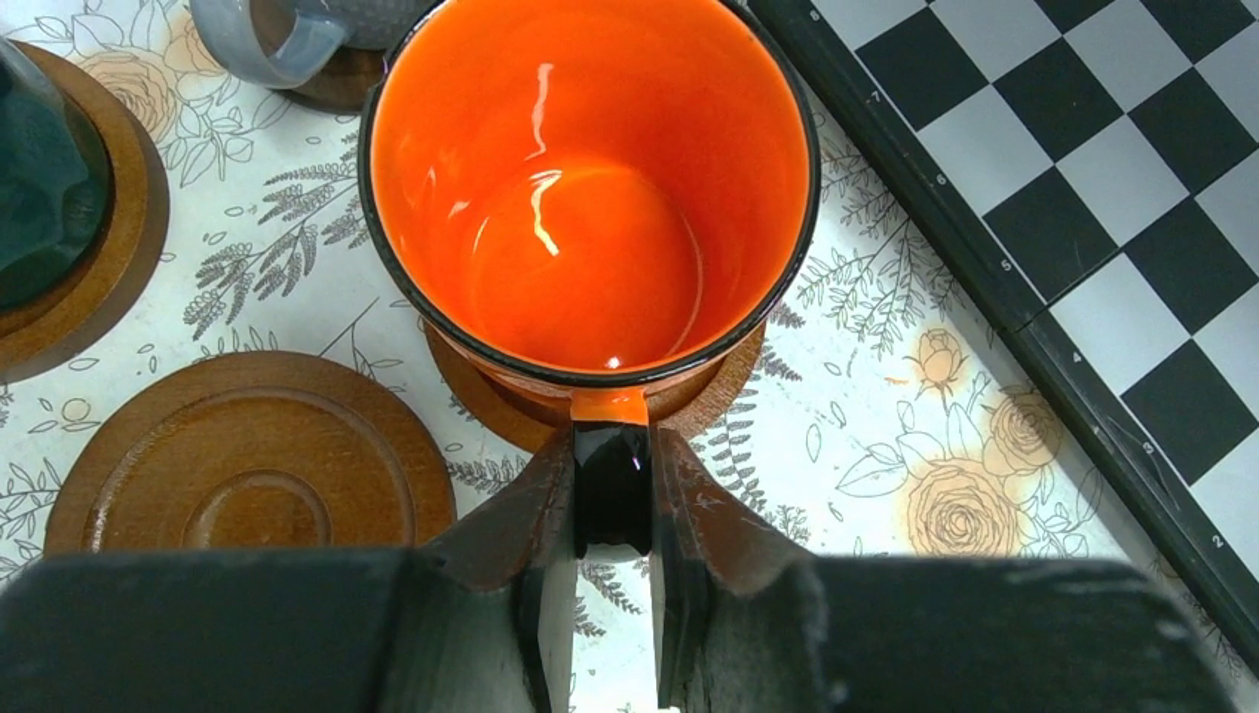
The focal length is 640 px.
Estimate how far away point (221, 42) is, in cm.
14.6
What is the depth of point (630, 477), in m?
0.120
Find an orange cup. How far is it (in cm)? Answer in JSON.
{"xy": [588, 149], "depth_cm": 16.4}
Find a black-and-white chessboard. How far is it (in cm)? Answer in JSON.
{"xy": [1051, 118], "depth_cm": 21.9}
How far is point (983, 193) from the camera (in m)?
0.212
